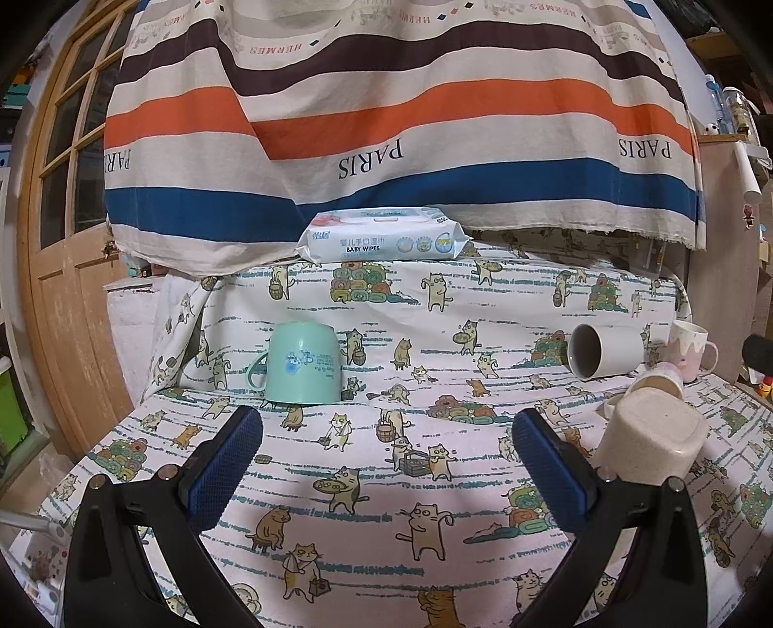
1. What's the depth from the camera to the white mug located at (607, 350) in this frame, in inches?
12.6 in or so.
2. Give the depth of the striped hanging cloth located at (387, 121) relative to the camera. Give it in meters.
Roughly 0.384 m.
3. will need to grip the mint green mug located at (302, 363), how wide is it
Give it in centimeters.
Around 8.7 cm, I'd say.
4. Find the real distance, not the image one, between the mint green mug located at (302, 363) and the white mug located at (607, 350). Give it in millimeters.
Just about 389 mm.
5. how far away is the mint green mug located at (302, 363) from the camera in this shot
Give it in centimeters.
The mint green mug located at (302, 363) sits about 30.7 cm away.
